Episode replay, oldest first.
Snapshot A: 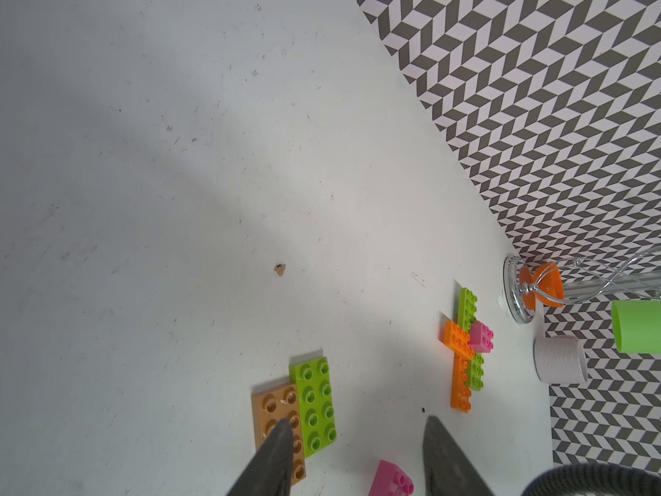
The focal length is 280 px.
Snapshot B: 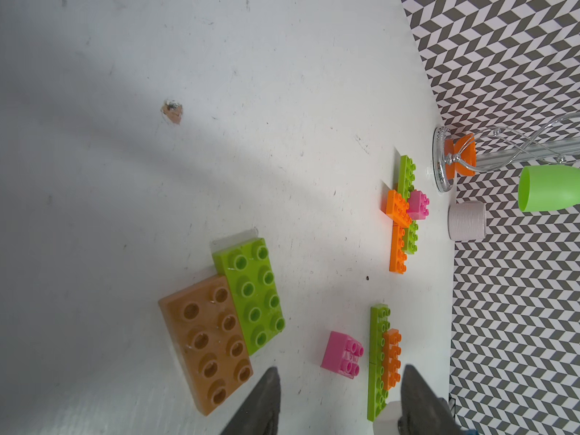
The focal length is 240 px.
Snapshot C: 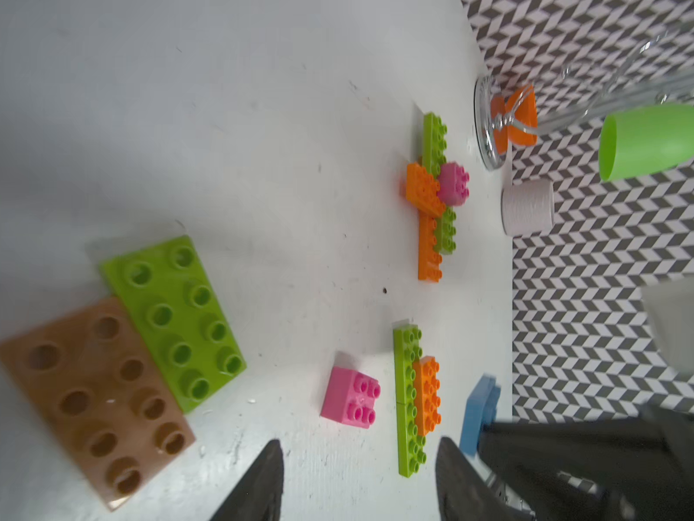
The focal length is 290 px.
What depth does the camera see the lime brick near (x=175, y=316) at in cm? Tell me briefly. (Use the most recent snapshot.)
About 11.5 centimetres.

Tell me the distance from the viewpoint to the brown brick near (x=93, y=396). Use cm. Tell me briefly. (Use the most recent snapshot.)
Roughly 9.2 centimetres.

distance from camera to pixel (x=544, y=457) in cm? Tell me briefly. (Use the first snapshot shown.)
Roughly 55.3 centimetres from the viewpoint.

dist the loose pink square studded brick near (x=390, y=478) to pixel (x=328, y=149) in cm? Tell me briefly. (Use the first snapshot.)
Estimated: 31.3 centimetres.

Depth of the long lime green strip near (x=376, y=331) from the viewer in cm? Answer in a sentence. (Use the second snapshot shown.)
The camera is 27.9 centimetres from the long lime green strip near (x=376, y=331).

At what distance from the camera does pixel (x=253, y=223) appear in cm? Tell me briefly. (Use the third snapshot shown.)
Around 15.9 centimetres.

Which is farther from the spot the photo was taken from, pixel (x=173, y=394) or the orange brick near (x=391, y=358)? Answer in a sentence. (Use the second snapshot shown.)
My answer is the orange brick near (x=391, y=358).

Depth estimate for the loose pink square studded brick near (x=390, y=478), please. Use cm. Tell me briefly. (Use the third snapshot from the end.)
Maybe 24.5 centimetres.

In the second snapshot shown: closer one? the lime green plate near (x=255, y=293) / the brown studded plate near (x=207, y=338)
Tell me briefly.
the brown studded plate

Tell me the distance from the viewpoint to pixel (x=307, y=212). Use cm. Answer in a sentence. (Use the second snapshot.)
The depth is 21.5 centimetres.

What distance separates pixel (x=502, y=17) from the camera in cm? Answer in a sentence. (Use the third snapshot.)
Pixel (x=502, y=17) sits about 50.1 centimetres away.

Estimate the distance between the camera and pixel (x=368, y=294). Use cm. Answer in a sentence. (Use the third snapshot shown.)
Its depth is about 24.1 centimetres.

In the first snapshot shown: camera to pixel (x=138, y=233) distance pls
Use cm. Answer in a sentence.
I'd say 17.7 centimetres.

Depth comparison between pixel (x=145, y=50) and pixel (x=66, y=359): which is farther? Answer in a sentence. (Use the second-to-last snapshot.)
That's pixel (x=145, y=50).

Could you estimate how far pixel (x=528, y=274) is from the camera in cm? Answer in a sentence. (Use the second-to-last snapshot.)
I'd estimate 57.9 centimetres.

